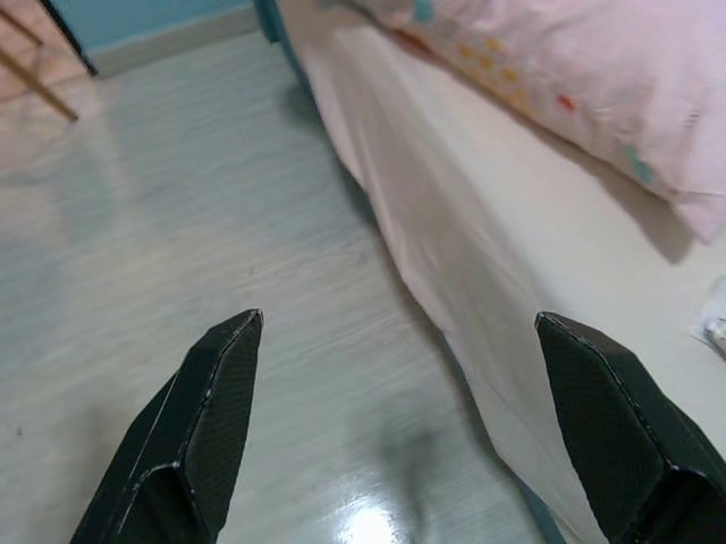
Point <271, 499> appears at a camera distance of 0.676 metres.
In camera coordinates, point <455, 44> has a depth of 0.392 metres.
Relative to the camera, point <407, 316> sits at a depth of 0.808 metres.
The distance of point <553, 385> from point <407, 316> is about 0.706 metres.
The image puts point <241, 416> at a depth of 0.091 metres.
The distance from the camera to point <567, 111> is 0.344 metres.
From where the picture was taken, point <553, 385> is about 0.105 metres away.
